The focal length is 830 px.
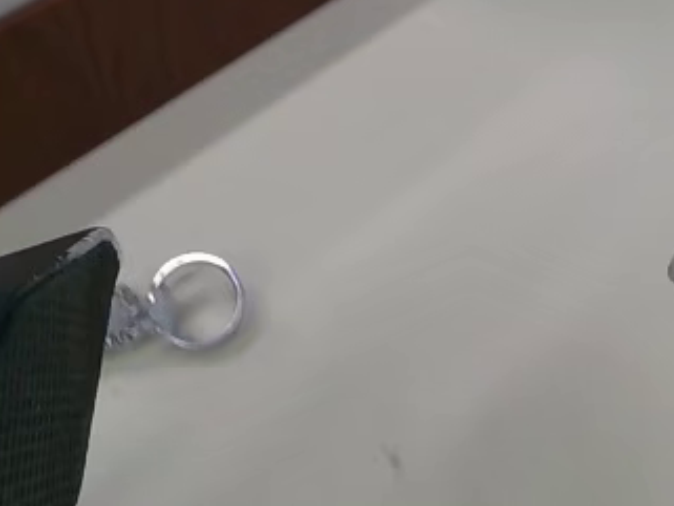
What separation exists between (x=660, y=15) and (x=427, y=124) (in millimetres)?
92

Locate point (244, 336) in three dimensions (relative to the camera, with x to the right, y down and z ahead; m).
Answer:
(-0.022, 0.020, 0.195)

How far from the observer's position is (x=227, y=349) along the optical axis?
0.634 feet

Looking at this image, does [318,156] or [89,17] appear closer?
[89,17]

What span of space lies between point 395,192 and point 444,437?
7.2 cm

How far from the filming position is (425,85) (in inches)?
9.66

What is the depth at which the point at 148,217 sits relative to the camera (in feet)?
0.712

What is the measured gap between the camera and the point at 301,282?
205 mm

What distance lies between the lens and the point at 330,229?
0.214 meters

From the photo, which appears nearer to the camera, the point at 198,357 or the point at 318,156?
the point at 198,357

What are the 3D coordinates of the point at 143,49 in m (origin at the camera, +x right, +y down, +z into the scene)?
(-0.051, -0.054, 0.216)

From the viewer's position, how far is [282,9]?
0.247 meters

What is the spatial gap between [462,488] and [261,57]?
142 millimetres

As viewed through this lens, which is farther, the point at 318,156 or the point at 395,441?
the point at 318,156

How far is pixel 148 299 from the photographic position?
0.655 ft

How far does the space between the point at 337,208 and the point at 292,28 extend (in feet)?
0.233

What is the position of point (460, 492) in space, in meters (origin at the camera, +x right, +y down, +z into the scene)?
(0.025, 0.047, 0.166)

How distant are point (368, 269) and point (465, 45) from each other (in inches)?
3.56

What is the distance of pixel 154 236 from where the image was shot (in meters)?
0.214

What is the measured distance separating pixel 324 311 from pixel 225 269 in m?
0.026

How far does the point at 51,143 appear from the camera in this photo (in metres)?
0.213
